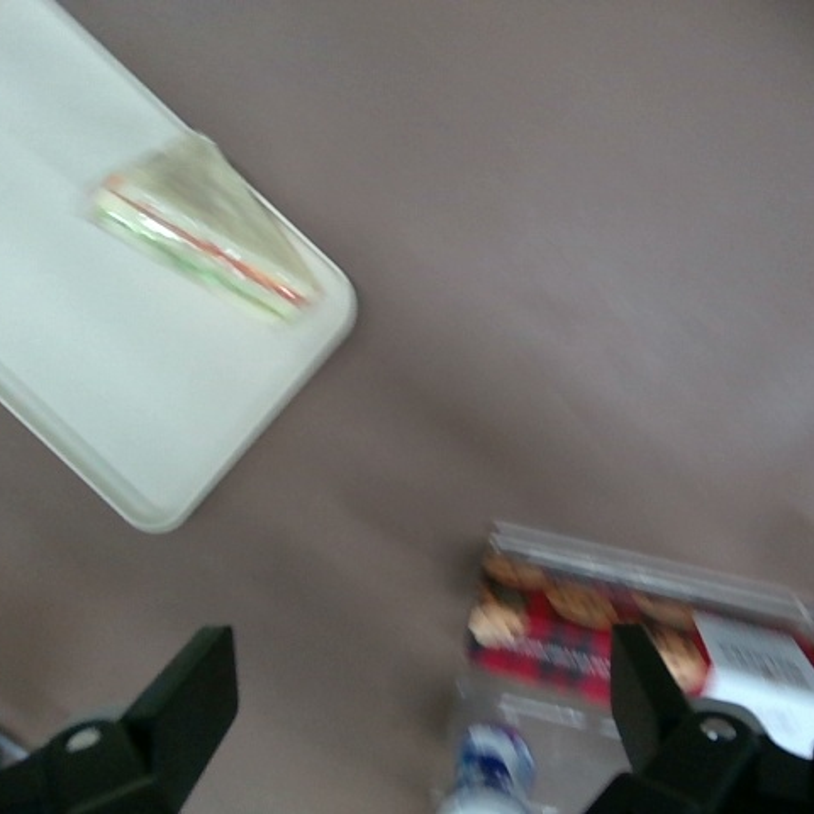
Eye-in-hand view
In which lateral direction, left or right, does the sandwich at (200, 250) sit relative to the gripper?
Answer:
left
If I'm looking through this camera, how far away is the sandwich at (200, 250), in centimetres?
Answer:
42.5 centimeters.
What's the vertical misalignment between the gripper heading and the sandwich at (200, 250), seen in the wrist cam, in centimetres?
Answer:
Approximately 12.1 centimeters up.
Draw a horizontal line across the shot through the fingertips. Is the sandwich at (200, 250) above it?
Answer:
Yes.
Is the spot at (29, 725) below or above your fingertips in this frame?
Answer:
The spot at (29, 725) appears below the fingertips in the frame.
